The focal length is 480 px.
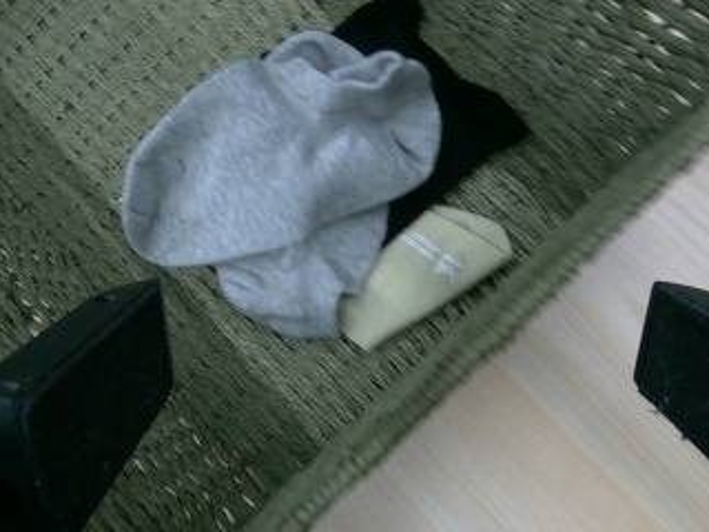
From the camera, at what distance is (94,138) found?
0.288 meters

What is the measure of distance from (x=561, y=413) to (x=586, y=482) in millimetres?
35

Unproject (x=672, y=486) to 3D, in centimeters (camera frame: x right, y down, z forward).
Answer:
(15.4, 10.7, 22.9)

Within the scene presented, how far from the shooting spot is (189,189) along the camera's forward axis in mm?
219

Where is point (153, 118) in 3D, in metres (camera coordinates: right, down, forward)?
(-0.118, -0.087, 0.284)

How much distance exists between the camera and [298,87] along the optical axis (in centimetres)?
20.4

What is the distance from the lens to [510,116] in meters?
0.240

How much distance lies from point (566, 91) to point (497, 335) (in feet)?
0.510

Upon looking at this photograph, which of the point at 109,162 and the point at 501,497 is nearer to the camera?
the point at 501,497

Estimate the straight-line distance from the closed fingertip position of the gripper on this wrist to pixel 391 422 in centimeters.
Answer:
4.5

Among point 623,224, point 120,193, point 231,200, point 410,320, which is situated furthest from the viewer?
point 120,193

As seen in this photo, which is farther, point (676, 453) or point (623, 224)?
point (676, 453)

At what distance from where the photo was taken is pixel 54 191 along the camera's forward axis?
28.9 centimetres

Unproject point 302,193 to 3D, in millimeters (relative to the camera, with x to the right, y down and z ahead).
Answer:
(-22, -31, 207)

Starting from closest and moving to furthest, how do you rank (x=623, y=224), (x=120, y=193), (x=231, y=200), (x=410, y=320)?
(x=623, y=224)
(x=231, y=200)
(x=410, y=320)
(x=120, y=193)

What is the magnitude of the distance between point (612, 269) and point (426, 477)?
0.143m

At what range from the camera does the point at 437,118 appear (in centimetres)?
22.5

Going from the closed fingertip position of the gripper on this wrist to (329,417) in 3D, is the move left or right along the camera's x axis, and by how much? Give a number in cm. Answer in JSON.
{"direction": "left", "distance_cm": 2.3}

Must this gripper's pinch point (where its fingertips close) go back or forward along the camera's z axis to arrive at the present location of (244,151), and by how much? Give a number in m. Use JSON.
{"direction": "forward", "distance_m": 0.093}

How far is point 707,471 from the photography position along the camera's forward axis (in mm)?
227

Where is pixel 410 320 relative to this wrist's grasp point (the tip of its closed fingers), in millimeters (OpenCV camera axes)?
(18, 20, 124)

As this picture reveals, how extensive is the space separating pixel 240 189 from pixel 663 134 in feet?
0.551

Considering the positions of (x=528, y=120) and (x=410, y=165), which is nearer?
(x=410, y=165)

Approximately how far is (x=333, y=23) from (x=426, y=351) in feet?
0.623

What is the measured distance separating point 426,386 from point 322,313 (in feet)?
0.305

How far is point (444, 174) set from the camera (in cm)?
24.0

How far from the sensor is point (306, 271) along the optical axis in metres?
0.217
